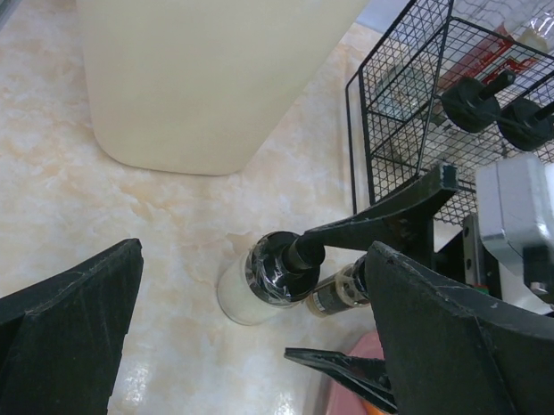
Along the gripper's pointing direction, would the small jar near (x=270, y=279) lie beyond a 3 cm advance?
Yep

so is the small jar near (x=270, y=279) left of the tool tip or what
Nope

